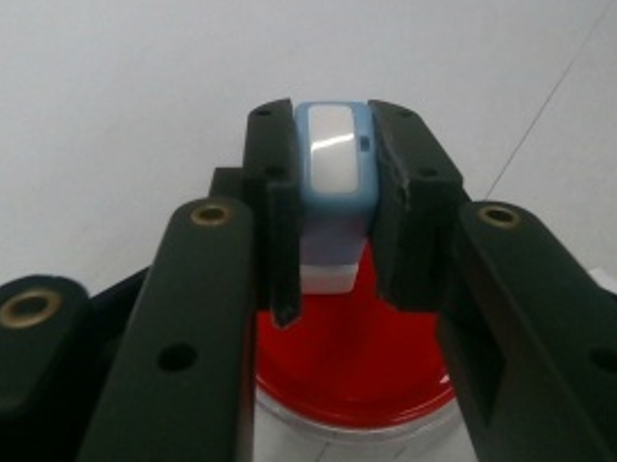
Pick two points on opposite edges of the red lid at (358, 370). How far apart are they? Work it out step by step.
Real span ≈ 3.5 cm
Edges: (313, 294), (391, 425)
Span in the image = √((391 − 313)² + (425 − 294)²) = 152 px
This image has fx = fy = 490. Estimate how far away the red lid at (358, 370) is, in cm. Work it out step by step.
Depth = focal length × real span / span in the image = 490 × 3.5 / 152 = 11.3 cm
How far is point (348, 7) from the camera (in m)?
0.198
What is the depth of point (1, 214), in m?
0.155
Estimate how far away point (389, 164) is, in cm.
9.0
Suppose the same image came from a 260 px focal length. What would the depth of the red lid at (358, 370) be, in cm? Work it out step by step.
Depth = focal length × real span / span in the image = 260 × 3.5 / 152 = 6.0 cm
